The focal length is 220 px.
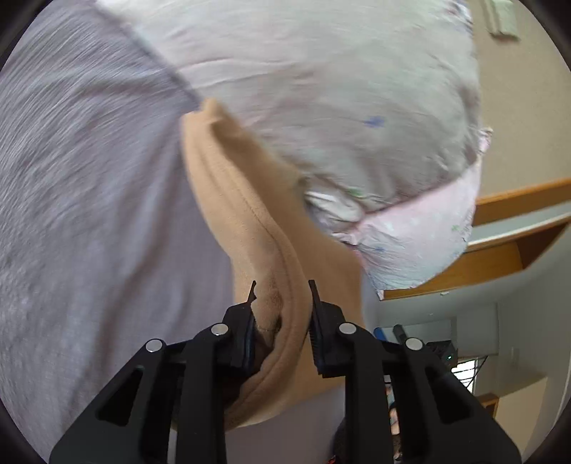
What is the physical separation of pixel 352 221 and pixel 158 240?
0.302m

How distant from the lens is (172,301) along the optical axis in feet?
0.383

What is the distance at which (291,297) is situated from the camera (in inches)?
3.55

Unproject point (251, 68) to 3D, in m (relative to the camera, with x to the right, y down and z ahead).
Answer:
(-0.025, -0.125, 0.132)

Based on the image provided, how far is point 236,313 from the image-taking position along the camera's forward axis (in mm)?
85

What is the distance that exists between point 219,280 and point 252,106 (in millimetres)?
143

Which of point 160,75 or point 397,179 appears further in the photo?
point 397,179

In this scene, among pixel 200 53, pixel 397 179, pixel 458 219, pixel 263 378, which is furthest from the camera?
pixel 458 219

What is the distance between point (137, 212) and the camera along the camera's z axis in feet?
0.354

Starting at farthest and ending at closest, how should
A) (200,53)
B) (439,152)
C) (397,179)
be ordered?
(397,179)
(439,152)
(200,53)

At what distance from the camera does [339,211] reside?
0.325 m

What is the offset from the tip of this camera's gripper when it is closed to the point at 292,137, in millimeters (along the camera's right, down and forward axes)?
(9, -125, 64)

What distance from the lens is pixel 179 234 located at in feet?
0.432

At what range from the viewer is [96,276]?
0.081 metres

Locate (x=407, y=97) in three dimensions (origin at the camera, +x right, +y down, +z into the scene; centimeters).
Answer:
(11.7, -12.9, 15.6)

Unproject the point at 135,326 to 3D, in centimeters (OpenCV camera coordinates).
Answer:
(-8.0, 5.0, 9.1)

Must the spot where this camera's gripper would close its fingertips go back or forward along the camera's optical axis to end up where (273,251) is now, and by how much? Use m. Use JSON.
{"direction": "back", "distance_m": 0.032}

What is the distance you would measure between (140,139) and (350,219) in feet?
1.009

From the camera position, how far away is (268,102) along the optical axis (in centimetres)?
16.0

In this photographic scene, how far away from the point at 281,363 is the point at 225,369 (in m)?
0.023

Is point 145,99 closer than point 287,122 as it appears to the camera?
Yes

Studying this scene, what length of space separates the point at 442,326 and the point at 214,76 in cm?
498.4

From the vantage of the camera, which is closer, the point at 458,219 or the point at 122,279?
the point at 122,279

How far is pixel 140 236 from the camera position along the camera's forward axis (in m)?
0.107

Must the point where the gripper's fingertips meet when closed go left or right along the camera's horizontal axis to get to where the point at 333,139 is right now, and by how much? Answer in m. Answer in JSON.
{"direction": "right", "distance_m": 0.049}

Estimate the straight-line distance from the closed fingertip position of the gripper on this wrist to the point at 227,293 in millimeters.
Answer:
51
